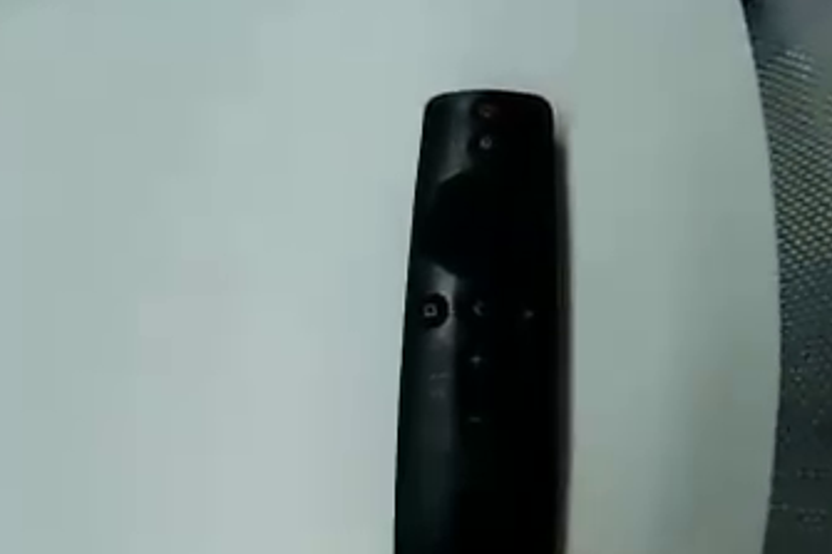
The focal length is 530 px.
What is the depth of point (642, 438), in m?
0.131
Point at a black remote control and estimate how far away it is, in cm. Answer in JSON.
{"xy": [485, 346], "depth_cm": 11.4}
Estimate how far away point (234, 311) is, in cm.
14.6
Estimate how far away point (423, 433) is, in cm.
11.1
